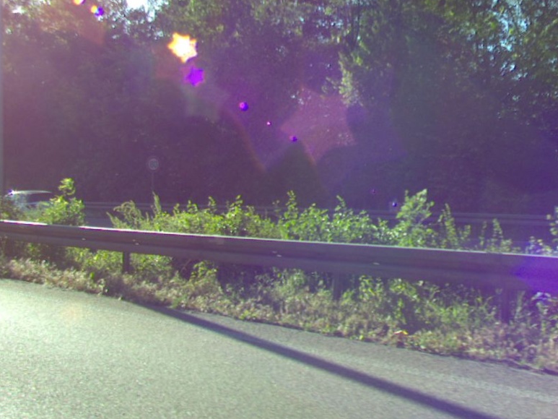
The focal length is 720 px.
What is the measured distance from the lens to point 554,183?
24747mm

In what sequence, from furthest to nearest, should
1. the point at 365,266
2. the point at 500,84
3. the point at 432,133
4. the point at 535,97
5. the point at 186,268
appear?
the point at 535,97
the point at 432,133
the point at 500,84
the point at 186,268
the point at 365,266

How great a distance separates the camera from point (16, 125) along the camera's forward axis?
1779 inches

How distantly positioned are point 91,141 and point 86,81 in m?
3.39

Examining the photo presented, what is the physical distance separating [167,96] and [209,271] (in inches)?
1065

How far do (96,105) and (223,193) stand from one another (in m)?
8.02

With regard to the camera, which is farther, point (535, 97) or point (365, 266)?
point (535, 97)

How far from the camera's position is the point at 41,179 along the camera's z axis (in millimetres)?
45141

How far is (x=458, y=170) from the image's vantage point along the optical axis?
2571 cm

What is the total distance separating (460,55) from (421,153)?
4.28 metres

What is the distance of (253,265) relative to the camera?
27.0ft

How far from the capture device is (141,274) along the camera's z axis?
10.5m

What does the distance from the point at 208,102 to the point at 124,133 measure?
5.95 m

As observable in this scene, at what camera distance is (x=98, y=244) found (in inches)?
415

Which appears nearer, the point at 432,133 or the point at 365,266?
the point at 365,266

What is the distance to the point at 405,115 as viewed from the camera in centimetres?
2587

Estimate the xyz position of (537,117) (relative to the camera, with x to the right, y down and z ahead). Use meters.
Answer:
(9.00, -3.09, 24.23)

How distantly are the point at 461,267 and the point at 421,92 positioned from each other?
19857 mm

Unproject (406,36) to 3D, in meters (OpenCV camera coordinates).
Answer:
(4.80, -6.31, 26.40)

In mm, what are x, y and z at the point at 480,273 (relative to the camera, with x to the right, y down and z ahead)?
(1798, 549, 6309)

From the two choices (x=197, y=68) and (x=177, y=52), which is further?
(x=177, y=52)

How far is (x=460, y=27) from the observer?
1059 inches

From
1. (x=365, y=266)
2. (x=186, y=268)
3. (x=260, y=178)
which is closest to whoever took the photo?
(x=365, y=266)
